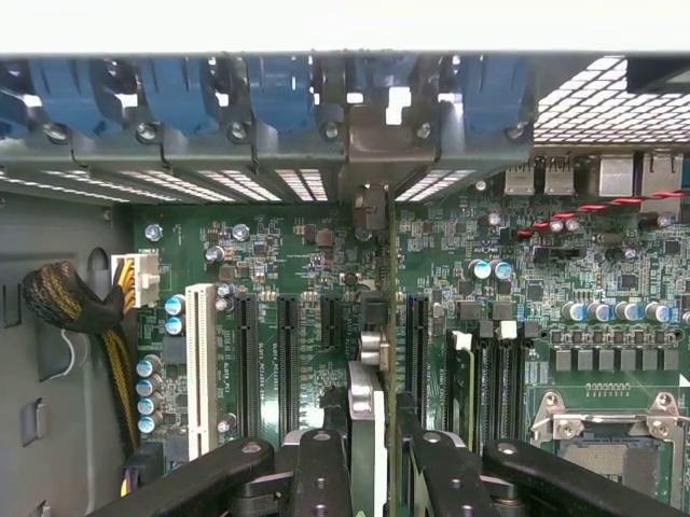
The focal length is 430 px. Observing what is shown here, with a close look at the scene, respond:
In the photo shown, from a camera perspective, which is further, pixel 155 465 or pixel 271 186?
pixel 155 465

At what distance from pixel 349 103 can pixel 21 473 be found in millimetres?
161

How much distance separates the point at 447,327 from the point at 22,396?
172 mm

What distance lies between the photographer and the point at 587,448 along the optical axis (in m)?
0.206

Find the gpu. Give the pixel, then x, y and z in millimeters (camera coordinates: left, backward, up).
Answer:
[366,424], at (-7, -131, -50)

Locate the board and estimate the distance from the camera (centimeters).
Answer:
(302, 260), 20.4 centimeters

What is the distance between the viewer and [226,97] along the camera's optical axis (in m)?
0.089

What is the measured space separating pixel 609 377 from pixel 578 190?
9.4 centimetres

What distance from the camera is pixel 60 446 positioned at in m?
0.162

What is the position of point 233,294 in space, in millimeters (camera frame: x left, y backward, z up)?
(53, -202, -15)

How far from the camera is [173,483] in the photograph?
83mm

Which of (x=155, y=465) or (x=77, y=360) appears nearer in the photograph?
(x=77, y=360)

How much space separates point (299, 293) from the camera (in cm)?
20.4

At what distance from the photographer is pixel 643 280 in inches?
8.05

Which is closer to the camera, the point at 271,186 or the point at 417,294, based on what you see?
the point at 271,186

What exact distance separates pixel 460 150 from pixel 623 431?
191 mm

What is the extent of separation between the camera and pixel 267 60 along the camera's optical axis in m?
0.076

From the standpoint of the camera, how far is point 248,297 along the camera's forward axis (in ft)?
0.657

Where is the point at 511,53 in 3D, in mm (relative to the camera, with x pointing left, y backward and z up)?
(-21, -54, 27)
